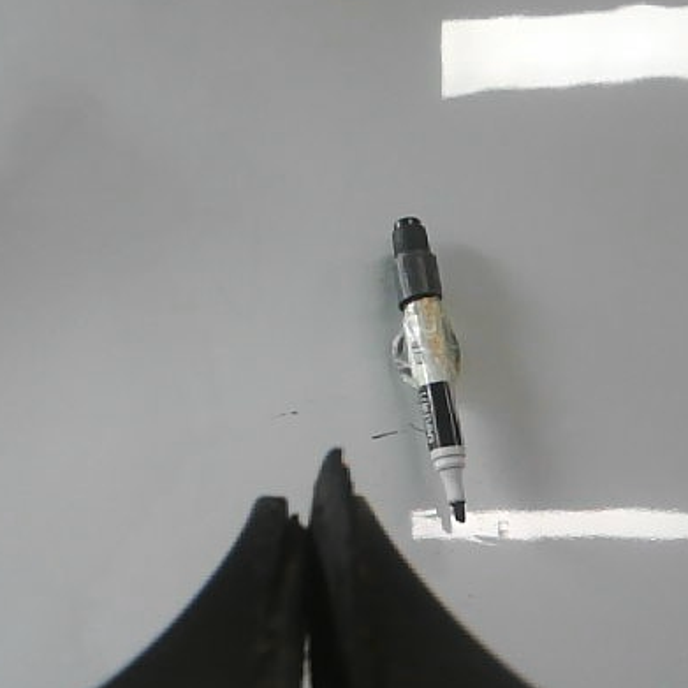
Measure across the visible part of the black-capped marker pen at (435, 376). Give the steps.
Actual size: about 12.1 cm
Edge pixels: (396, 224), (464, 490)
Size in pixels = sqrt((464 - 396)^2 + (490 - 224)^2) = 275 px
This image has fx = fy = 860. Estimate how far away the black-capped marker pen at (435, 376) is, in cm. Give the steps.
Distance = focal length * actual size / size in pixels = 860 * 12.1 / 275 = 37.8 cm
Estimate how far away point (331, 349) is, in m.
0.40
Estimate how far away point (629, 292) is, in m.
0.40
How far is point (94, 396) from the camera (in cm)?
39.1
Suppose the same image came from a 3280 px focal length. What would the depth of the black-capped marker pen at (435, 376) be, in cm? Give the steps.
Distance = focal length * actual size / size in pixels = 3280 * 12.1 / 275 = 144.3 cm
